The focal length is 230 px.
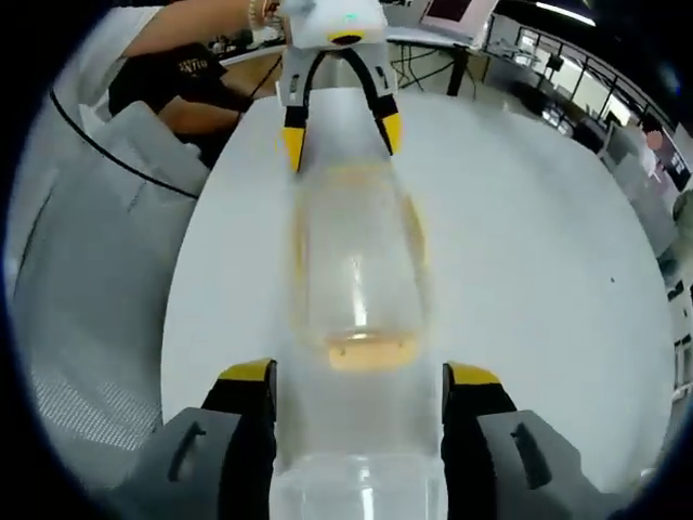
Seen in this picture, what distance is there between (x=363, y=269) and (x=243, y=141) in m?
0.288

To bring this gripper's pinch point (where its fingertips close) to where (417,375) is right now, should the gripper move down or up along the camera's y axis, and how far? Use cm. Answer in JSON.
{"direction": "down", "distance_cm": 2.6}

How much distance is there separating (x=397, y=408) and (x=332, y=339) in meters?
0.071

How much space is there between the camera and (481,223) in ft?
0.716

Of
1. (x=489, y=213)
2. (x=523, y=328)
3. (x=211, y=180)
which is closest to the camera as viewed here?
(x=523, y=328)

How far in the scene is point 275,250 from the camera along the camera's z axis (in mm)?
198

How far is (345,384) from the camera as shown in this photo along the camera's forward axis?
14.8cm

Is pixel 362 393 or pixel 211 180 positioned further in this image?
pixel 211 180

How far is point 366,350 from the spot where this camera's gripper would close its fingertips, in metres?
0.033

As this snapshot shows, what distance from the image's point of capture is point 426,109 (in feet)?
1.147

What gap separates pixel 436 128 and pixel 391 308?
310 millimetres

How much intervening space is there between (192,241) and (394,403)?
0.817 ft

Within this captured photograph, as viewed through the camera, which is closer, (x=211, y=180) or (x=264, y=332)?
(x=264, y=332)

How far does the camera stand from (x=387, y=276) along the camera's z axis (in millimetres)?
188

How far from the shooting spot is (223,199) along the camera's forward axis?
0.758 ft

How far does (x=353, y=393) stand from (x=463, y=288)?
0.125 metres

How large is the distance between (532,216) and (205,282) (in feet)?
1.257

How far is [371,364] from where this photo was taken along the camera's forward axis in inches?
6.09

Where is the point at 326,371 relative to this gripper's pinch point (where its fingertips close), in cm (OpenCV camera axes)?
(-3.2, 2.2, 2.5)

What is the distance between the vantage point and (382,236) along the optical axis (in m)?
0.206

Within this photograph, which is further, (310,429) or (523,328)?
(523,328)

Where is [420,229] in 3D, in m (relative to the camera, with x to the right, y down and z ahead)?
(0.063, -0.034, 0.211)

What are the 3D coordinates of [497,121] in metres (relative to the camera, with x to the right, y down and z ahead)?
(0.318, -0.318, 0.365)

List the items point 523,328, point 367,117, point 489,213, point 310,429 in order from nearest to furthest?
point 310,429, point 523,328, point 489,213, point 367,117

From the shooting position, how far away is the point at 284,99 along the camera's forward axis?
6.43 inches

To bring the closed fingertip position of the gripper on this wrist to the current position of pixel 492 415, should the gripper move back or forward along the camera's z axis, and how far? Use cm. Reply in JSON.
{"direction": "back", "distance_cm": 7.1}

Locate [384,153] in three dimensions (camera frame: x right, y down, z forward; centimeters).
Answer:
(3.8, -14.2, 26.8)
